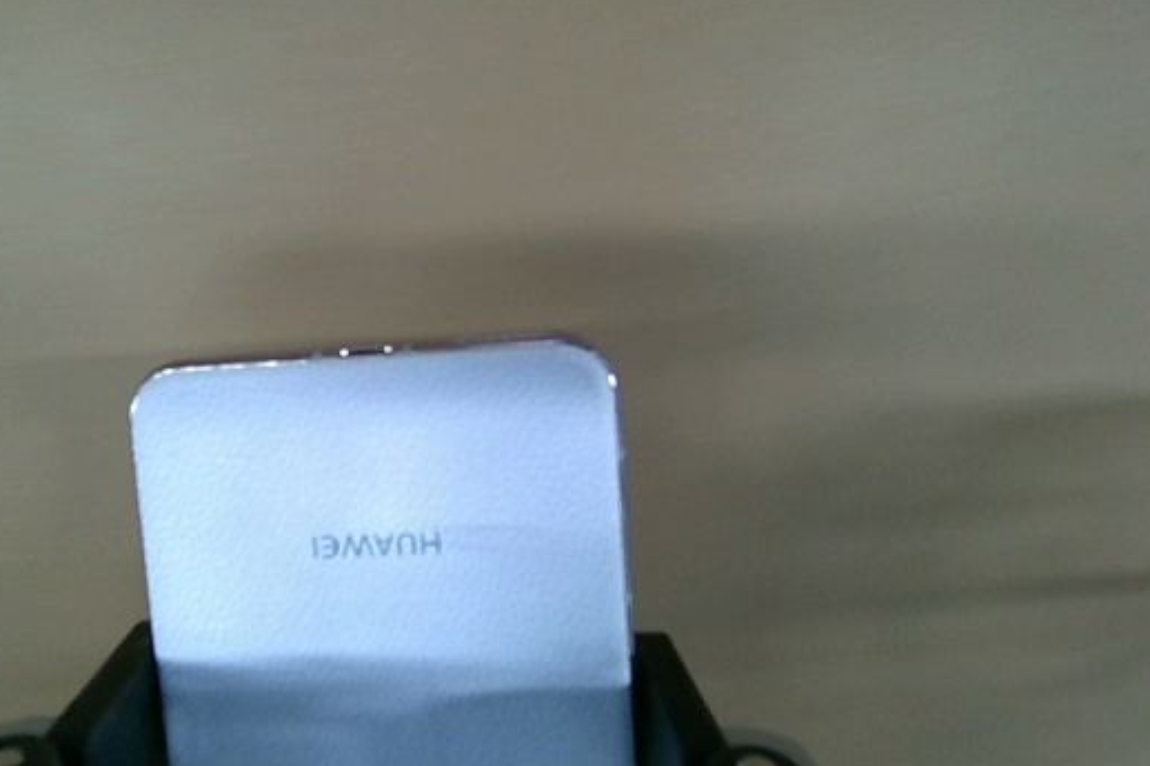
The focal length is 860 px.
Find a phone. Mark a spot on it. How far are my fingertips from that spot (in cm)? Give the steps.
Where the fingertips would meet: at (413, 658), depth ≈ 16.4 cm
Phone: at (387, 540), depth ≈ 13.0 cm
Forward = object depth - fingertip depth = 13.0 - 16.4 = -3.4 cm
Right of the fingertips ≈ -0.2 cm
Down from the fingertips ≈ -3.0 cm
Distance = √(forward² + right² + down²) = √((-3.4)² + (-0.2)² + (-3.0)²) = 4.5 cm
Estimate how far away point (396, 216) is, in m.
0.192
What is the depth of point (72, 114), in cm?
18.3
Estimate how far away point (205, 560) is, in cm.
13.1
